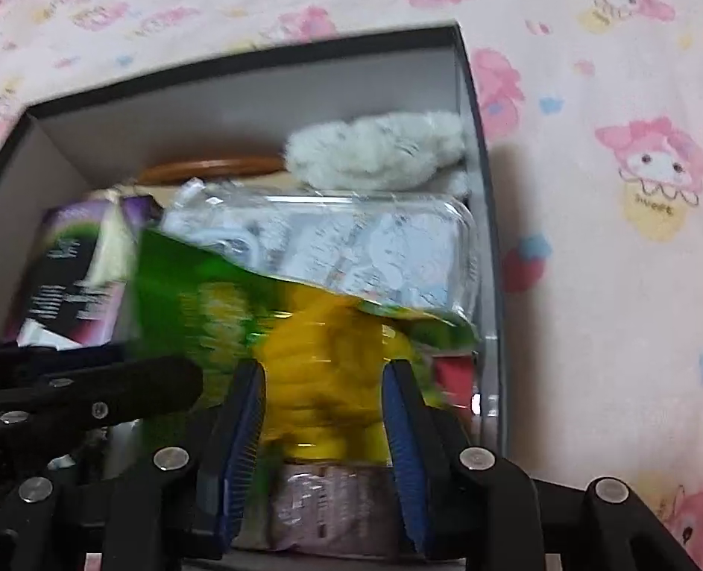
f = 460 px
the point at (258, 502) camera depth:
16.1 cm
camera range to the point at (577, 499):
7.3 cm
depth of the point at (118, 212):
26.1 cm
